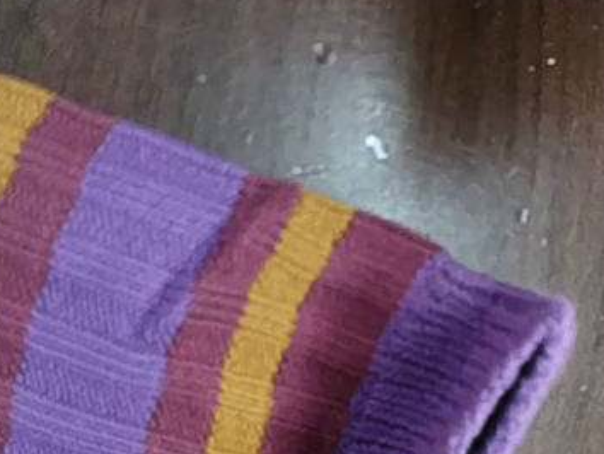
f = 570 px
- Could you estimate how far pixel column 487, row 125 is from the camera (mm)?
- 108 mm.
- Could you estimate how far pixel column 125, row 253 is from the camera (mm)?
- 81 mm.
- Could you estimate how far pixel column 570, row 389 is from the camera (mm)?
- 114 mm.
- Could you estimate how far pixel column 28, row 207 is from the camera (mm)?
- 77 mm.
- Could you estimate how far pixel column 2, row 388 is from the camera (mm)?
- 75 mm.
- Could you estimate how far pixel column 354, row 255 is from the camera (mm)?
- 93 mm.
